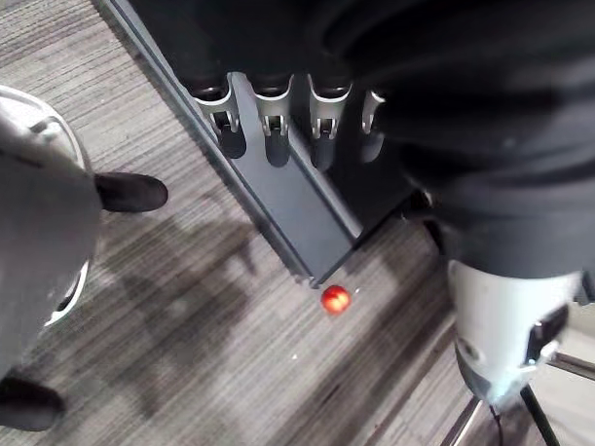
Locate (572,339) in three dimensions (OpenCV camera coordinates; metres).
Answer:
(0.655, 0.277, 0.669)

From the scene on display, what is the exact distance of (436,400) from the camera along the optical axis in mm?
742

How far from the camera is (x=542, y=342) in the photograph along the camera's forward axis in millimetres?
80

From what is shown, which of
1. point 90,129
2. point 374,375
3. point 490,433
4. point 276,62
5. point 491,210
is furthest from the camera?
point 490,433

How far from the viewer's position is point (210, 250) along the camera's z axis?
22.75 inches

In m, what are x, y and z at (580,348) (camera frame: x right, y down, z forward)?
(0.668, 0.295, 0.659)

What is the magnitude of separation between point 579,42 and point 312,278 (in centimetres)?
47.8

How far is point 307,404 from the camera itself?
2.044 feet

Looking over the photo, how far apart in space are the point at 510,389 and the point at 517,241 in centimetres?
6.5

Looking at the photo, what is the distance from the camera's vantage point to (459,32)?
4.6cm

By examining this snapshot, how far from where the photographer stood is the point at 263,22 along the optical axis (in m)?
0.07

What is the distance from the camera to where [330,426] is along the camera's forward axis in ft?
2.09

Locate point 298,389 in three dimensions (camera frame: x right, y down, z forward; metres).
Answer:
(0.003, 0.350, 0.618)

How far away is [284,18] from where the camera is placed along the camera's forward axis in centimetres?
6.9

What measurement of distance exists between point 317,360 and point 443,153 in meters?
0.66

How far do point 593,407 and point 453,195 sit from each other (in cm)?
103.2

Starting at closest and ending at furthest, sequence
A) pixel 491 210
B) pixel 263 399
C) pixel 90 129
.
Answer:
pixel 491 210 < pixel 90 129 < pixel 263 399

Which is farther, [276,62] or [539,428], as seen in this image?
[539,428]

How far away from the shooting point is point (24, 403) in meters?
0.45

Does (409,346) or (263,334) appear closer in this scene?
(263,334)

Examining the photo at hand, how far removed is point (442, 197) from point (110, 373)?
2.051 ft

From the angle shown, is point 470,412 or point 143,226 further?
point 470,412

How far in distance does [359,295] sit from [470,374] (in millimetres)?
600
